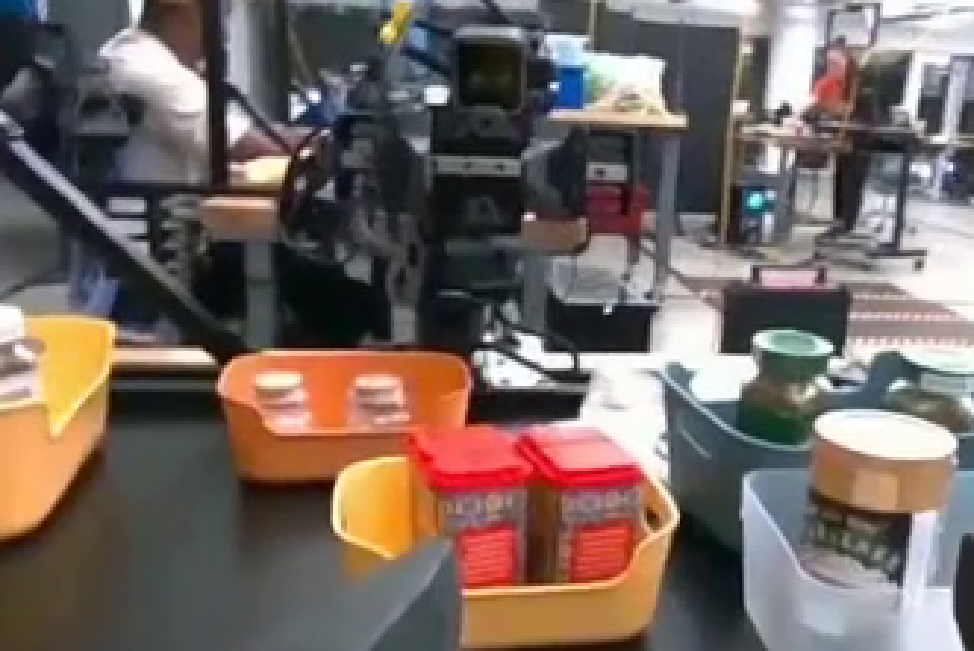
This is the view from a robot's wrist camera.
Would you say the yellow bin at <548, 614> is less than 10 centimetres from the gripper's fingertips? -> no
